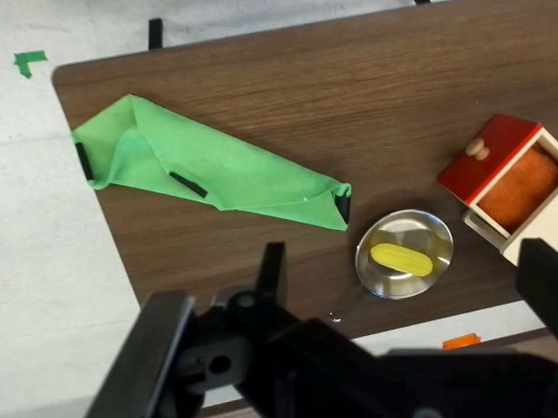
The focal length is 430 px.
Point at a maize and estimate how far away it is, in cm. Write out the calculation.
Location: (401, 259)
Edges: (369, 250), (433, 267)
Apparent span = √((433 − 369)² + (267 − 250)²) = 66 px
Actual span ≈ 9.9 cm
Depth = focal length × actual span ÷ apparent span = 430 × 9.9 ÷ 66 = 64.5 cm
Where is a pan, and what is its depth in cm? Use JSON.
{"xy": [437, 247], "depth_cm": 60.5}
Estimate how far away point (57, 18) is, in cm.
113.5
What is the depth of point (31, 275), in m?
1.394
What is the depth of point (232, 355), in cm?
10.4
